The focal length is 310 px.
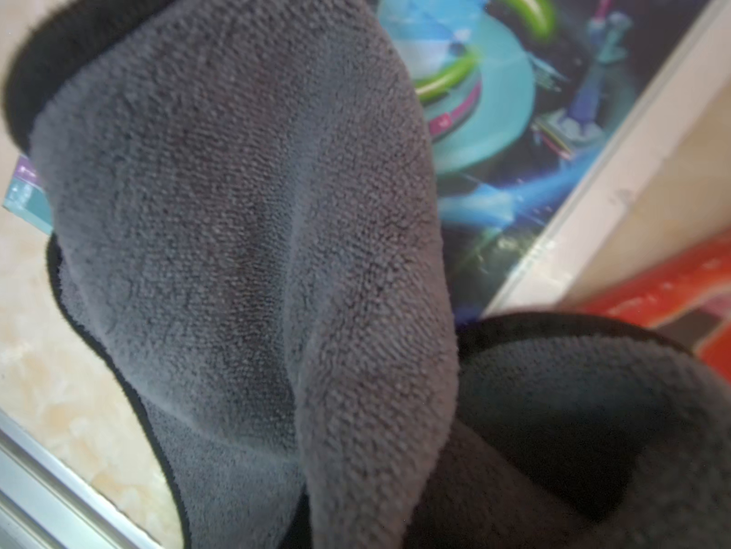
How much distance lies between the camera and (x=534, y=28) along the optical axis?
8.7 centimetres

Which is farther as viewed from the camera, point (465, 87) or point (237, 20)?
point (465, 87)

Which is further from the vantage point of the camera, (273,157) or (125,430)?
(125,430)

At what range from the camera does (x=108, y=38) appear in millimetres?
57

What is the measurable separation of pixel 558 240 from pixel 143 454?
18.1cm

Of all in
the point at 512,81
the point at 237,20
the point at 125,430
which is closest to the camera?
the point at 237,20

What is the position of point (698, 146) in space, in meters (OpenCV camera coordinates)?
(0.093, -0.033, 0.092)

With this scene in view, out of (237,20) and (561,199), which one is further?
(561,199)

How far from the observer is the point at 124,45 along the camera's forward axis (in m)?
0.058

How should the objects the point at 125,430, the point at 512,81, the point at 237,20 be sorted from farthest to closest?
the point at 125,430
the point at 512,81
the point at 237,20

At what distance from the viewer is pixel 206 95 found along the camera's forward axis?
66 mm

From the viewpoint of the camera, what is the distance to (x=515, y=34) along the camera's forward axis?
87 millimetres

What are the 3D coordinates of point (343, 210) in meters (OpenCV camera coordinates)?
(-0.006, -0.015, 0.075)

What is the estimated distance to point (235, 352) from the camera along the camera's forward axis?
82 mm

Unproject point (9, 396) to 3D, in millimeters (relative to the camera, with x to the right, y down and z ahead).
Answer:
(-174, 56, 138)

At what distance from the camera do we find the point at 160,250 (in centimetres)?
7.1

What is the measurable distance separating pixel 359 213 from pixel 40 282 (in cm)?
15.5

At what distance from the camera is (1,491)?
14.6cm

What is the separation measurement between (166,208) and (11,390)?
6.18 inches

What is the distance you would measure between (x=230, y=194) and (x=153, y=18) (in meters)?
0.035

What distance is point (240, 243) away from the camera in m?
0.079

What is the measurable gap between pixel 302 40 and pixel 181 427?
12.2cm

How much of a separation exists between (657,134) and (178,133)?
0.417 ft
